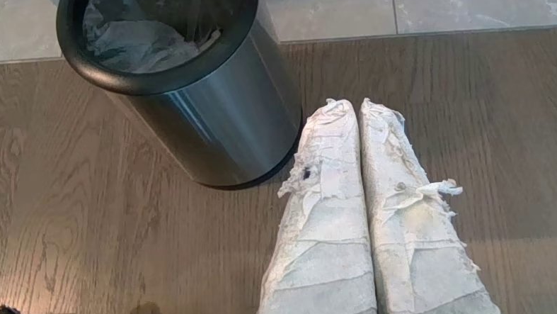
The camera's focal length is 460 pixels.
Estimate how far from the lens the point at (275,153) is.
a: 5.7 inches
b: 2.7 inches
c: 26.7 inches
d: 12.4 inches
c
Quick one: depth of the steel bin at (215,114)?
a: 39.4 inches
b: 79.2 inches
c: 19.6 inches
c
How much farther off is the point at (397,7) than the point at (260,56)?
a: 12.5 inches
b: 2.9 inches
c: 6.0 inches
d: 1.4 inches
a
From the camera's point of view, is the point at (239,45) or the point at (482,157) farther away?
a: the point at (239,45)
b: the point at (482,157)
b
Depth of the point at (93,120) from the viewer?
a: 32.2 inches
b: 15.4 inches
a
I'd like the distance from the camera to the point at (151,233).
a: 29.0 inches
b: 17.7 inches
a
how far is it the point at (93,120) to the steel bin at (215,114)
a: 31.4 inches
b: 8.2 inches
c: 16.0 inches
c
